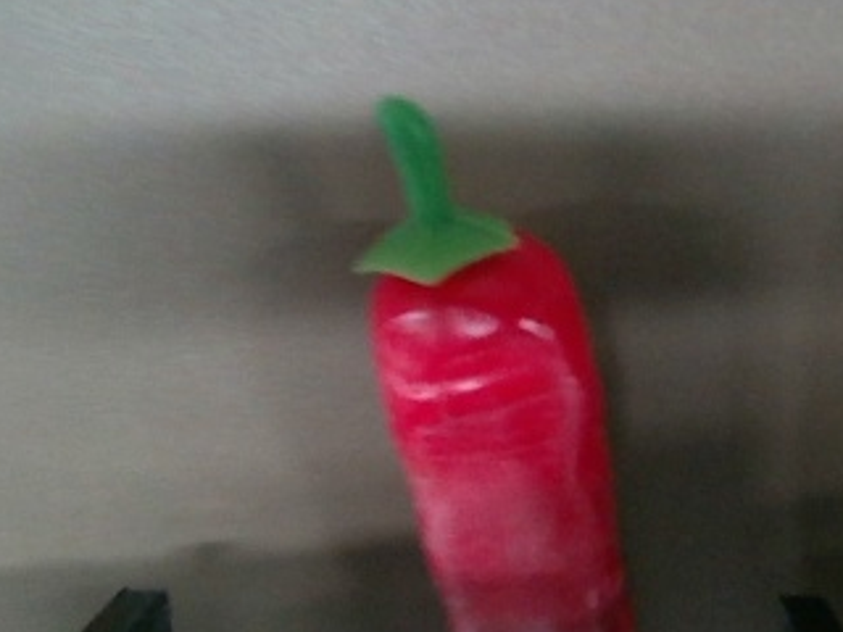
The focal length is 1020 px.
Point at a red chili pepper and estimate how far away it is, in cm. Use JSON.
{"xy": [509, 480], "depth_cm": 13.8}
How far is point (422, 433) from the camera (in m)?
0.14
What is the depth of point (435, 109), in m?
0.15
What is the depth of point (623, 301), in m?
0.16
